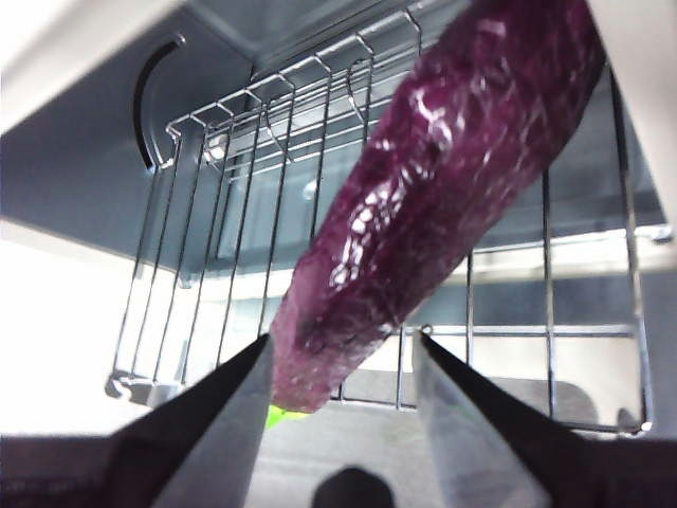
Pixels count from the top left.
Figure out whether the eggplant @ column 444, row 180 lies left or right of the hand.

The eggplant @ column 444, row 180? right.

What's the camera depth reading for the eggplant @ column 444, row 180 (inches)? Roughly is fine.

The eggplant @ column 444, row 180 sits about 4 inches away.

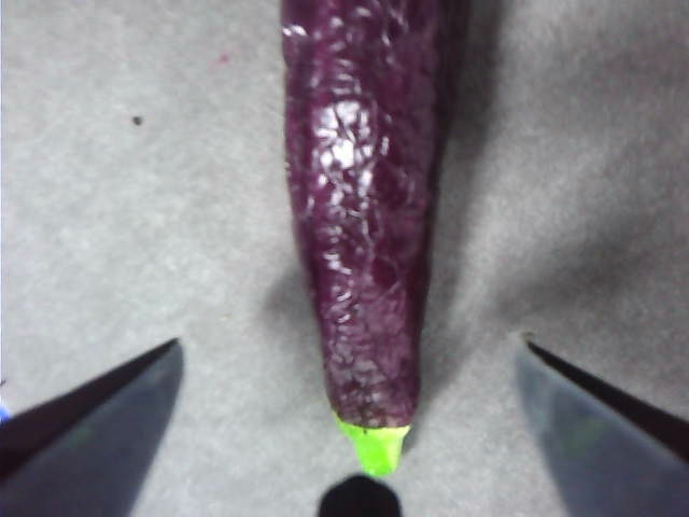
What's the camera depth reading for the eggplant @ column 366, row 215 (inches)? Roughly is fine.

The eggplant @ column 366, row 215 sits about 4 inches away.

